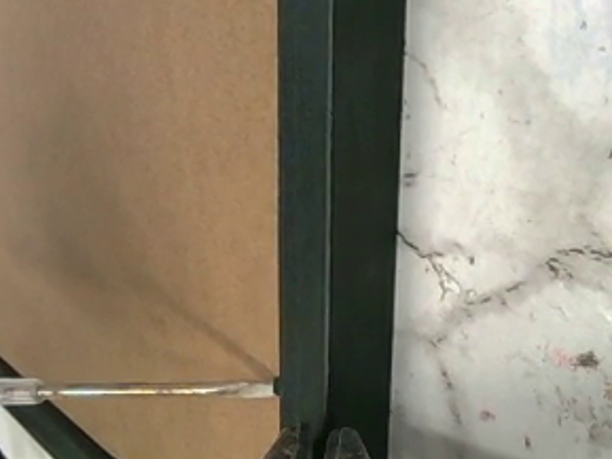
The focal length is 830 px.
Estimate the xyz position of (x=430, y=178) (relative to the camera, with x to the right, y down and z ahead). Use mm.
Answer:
(21, -8, 138)

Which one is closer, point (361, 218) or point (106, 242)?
point (361, 218)

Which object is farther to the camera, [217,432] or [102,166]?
[102,166]

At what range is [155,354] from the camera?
214 mm

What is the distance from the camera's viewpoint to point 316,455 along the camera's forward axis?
0.137m

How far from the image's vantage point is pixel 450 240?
136mm

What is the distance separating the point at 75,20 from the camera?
226mm

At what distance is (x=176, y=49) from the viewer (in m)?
0.184

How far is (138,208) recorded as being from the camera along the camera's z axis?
0.210m

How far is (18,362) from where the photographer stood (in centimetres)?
31.4

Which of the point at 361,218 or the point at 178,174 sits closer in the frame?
the point at 361,218

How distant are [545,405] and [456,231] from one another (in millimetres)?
31

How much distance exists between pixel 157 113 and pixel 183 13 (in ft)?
0.082

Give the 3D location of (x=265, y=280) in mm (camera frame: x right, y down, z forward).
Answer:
(-8, 10, 166)

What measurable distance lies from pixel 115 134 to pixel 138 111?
15 millimetres

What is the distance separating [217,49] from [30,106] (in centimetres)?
11.3

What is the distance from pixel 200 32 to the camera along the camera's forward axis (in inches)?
6.89
